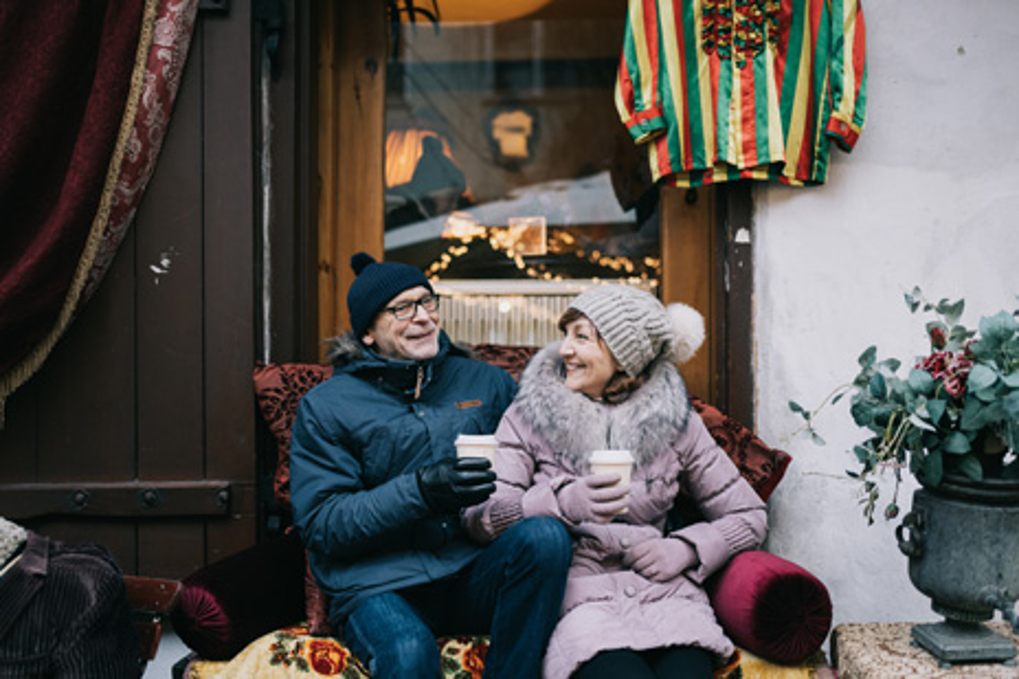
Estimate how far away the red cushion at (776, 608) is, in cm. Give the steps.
Edges: (710, 604), (832, 604)
True size ≈ 29.2 cm
Size in the image = 832 - 710 = 122 px
Focal length ≈ 900 px
Distance = focal length · true size / size in the image = 900 · 29.2 / 122 = 215.4 cm
